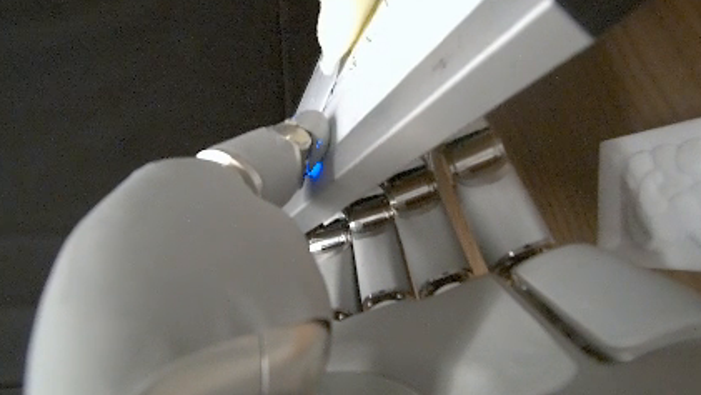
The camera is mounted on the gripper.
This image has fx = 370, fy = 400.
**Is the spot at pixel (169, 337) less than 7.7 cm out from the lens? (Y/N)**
Y

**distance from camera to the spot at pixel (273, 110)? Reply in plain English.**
About 69.7 cm from the camera.

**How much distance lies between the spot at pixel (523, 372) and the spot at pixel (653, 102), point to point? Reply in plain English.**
~21.0 cm

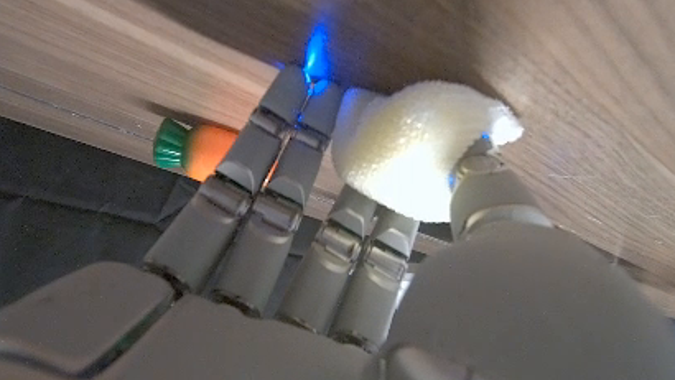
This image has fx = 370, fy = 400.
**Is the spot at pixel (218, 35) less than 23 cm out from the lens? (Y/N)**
Y

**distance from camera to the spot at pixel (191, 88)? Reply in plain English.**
About 20.3 cm from the camera.

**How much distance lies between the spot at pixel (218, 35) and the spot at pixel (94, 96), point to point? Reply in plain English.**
~19.1 cm

